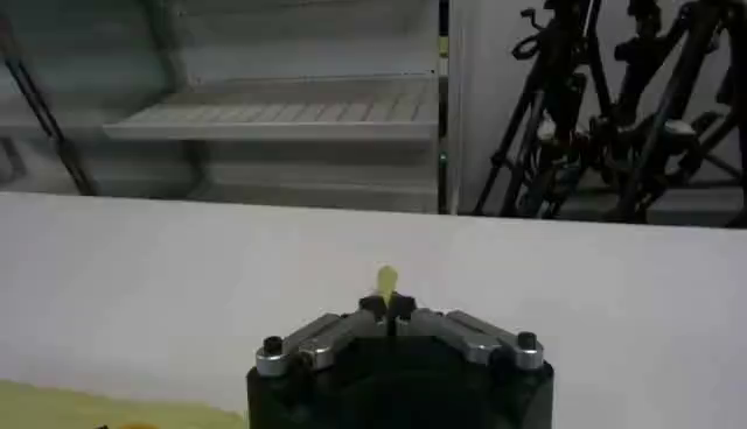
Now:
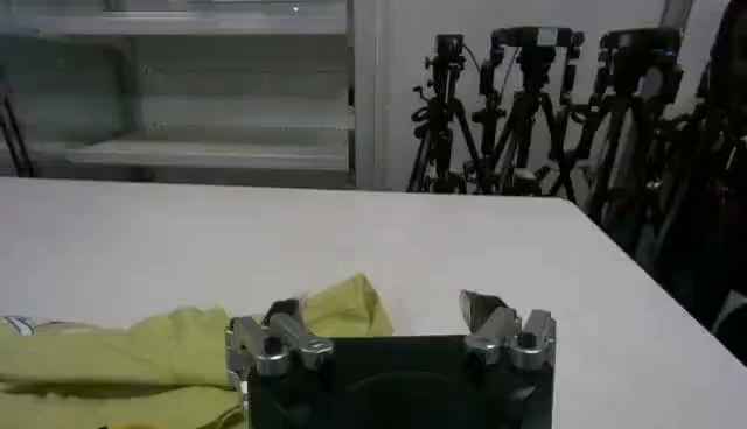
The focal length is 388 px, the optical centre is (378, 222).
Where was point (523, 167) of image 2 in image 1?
[678, 118]
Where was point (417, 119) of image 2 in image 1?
[521, 56]
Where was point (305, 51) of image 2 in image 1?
out of view
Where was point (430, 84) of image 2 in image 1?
[549, 6]
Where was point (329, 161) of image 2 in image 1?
[414, 128]
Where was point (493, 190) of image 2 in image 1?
[629, 155]
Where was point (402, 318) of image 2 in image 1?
out of view
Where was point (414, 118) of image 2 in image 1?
[516, 54]
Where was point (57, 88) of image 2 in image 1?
[82, 47]
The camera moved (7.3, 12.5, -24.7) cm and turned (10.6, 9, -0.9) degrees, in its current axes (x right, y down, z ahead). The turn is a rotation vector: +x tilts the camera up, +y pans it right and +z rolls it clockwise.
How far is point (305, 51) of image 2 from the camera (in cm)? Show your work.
In image 1: out of view, so can't triangulate
Estimated depth ≈ 135.9 cm
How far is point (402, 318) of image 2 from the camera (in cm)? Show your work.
In image 1: out of view, so can't triangulate
Estimated depth ≈ 35.0 cm
